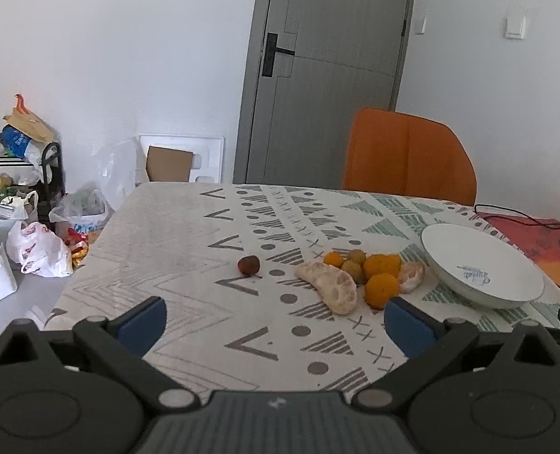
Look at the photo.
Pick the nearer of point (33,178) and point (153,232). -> point (153,232)
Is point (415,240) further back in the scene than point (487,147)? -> no
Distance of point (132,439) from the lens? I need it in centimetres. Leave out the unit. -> 4.6
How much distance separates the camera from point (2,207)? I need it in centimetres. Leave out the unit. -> 118.8
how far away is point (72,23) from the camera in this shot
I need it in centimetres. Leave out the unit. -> 126.4
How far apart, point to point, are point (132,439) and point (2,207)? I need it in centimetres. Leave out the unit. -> 171.5
